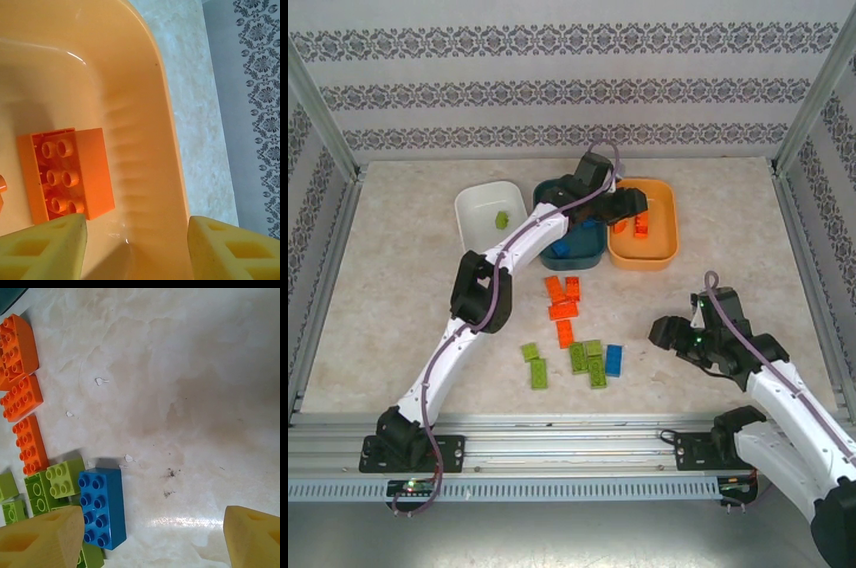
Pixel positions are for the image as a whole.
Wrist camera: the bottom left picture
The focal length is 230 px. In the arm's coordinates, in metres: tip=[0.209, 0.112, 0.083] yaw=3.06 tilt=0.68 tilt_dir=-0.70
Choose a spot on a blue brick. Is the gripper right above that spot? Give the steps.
Blue brick: pixel (101, 506)
Where the gripper would land: (212, 475)
Gap right in the picture ≈ -0.081 m
Gap up in the picture ≈ -0.033 m
Picture right, in the arm's axes = (cos(yaw), sin(yaw)) = (cos(3.06), sin(3.06)) = (-0.997, 0.082)
Picture up, in the arm's axes = (-sin(yaw), cos(yaw)) = (-0.082, -0.997)
Move = gap right * picture right + gap up * picture up = -0.081 * (-0.997, 0.082) + (-0.033) * (-0.082, -0.997) = (0.083, 0.026) m
New position = tip + move = (0.209, 0.112) + (0.083, 0.026) = (0.292, 0.138) m
Length of the move = sqrt(0.083^2 + 0.026^2) = 0.087 m
Lined up (within 0.02 m)? 0.087 >= 0.02, so no
